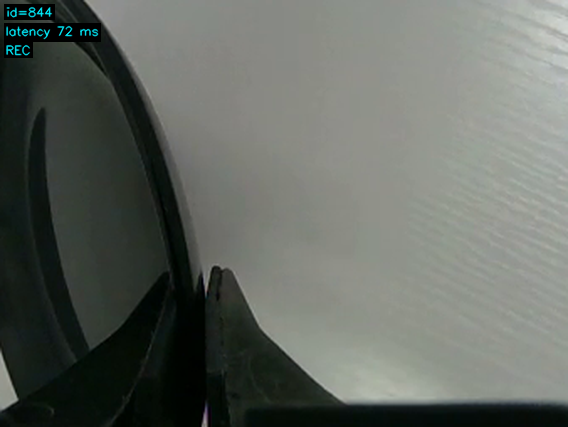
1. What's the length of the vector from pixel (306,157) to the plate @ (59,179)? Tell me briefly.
The distance is about 7.7 cm.
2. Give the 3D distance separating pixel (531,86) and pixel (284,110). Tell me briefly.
7.3 cm or so.
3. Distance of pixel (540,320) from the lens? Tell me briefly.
It's 20.6 cm away.
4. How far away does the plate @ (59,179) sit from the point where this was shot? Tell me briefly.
It's about 19.7 cm away.
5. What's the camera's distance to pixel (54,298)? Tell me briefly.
It's about 20.7 cm away.
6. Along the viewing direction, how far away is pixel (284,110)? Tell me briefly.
21.2 cm.
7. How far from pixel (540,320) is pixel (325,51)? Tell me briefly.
The distance is about 10.4 cm.
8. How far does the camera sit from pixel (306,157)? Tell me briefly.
About 21.3 cm.
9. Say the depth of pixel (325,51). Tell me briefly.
20.9 cm or so.
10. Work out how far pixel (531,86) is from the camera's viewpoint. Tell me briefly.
20.0 cm.
